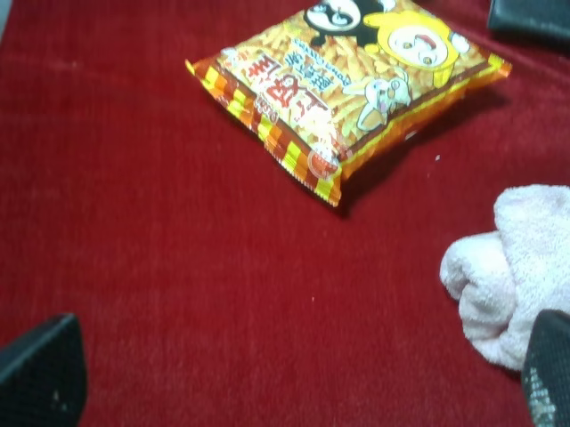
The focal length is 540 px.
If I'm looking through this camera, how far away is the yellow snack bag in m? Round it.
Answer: 0.39 m
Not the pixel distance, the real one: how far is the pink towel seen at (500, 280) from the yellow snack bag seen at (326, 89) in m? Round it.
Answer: 0.18 m
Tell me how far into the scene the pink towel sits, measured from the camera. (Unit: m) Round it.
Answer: 0.31 m
